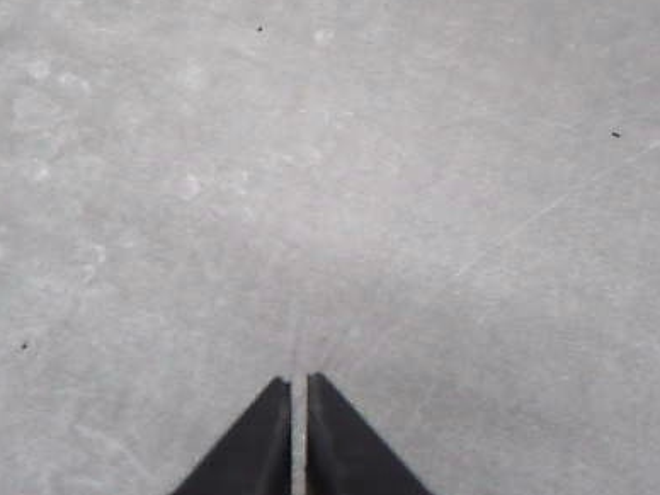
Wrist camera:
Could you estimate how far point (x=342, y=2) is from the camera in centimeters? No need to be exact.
50 centimeters.
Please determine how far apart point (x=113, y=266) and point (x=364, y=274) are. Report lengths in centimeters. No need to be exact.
13 centimeters.
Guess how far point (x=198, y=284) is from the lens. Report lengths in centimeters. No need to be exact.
40 centimeters.
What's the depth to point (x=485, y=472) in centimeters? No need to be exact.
36 centimeters.
